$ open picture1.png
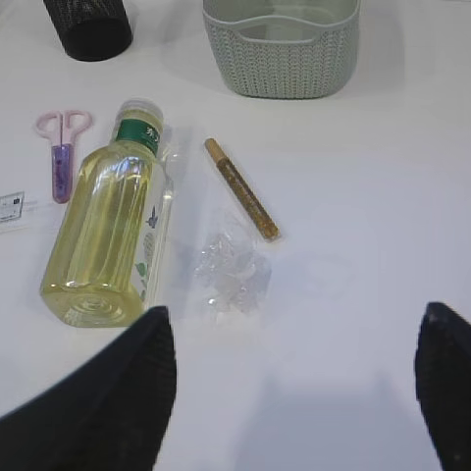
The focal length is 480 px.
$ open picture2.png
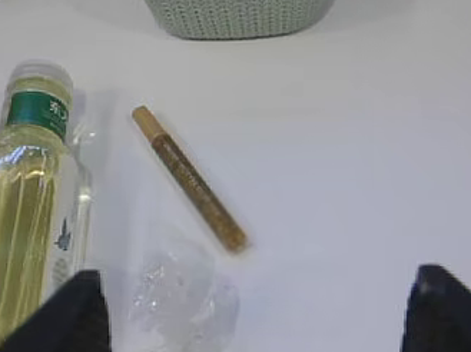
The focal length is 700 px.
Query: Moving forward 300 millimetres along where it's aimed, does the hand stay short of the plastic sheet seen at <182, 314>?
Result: no
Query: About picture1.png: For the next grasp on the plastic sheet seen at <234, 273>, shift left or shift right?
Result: Relative to the end effector, the plastic sheet seen at <234, 273> falls on the left.
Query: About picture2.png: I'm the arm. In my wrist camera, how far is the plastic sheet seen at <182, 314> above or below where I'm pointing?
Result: In the tool frame, the up-or-down offset from the tool line to the plastic sheet seen at <182, 314> is 169 millimetres down.
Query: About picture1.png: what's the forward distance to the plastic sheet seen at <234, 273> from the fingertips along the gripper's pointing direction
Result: The remaining forward travel before the fingers are even with the plastic sheet seen at <234, 273> is 230 millimetres.
